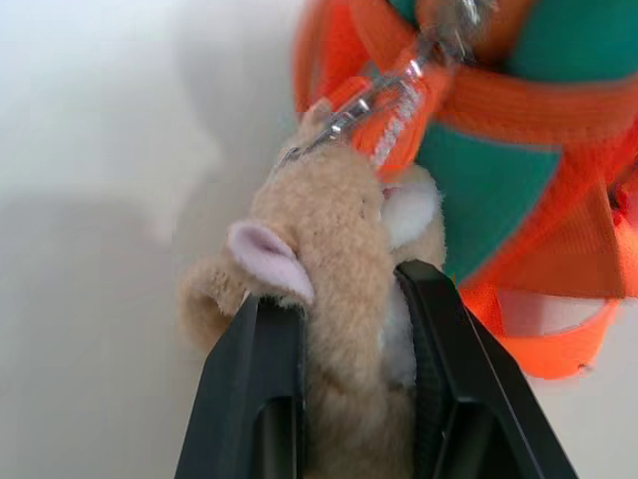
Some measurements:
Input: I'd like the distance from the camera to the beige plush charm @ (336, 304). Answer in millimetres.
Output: 70 mm
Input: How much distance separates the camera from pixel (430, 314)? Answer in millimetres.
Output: 70 mm
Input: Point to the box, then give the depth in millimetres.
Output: box not visible
